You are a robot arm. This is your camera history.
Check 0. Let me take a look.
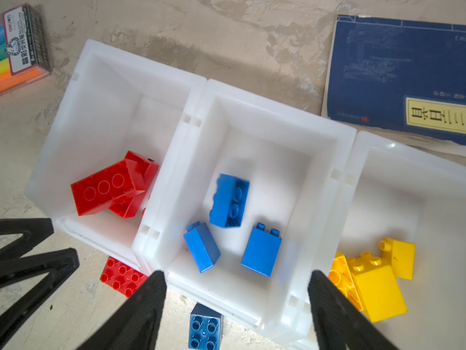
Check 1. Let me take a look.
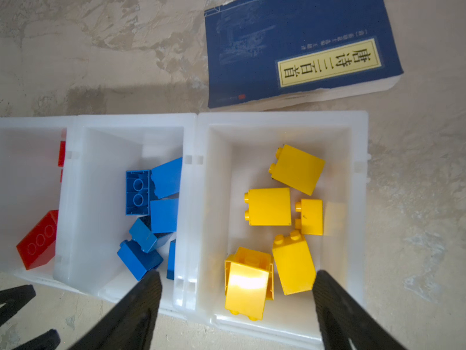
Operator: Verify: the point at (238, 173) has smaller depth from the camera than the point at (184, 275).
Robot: No
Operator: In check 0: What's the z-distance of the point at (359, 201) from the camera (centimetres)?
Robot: Around 20.8 cm
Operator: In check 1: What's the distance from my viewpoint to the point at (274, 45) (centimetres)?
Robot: Around 21.1 cm
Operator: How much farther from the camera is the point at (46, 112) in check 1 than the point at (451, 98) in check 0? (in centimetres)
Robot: 11.8 cm
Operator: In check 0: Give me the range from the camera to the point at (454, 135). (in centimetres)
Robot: Around 18.4 cm
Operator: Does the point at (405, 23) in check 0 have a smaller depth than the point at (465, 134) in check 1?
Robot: No
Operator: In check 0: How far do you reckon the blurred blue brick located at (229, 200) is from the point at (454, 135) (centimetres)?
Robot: Around 22.6 cm
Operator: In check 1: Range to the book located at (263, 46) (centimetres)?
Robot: Around 21.4 cm
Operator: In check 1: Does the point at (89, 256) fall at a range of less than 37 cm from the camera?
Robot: Yes
